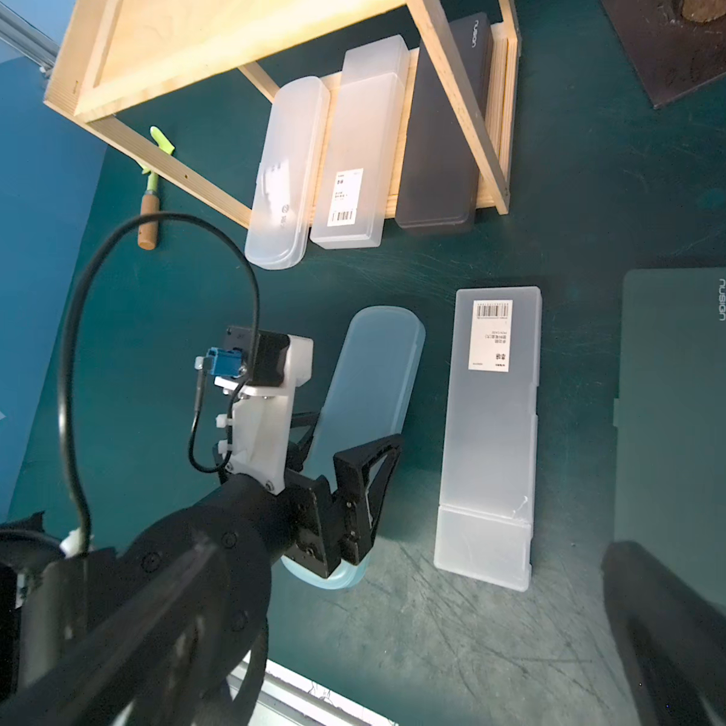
Query: Is the dark green case at x=677, y=404 sitting left or right of the fingertips?
Result: Right.
Query: Is my end effector aligned on the black case at x=438, y=170 inside 4 centimetres?
Result: No.
Query: The frosted labelled case at x=491, y=417 — left of the gripper or not?
Result: No.
Query: So how far away from us is the black case at x=438, y=170 in this picture?
Result: 36.9 centimetres.
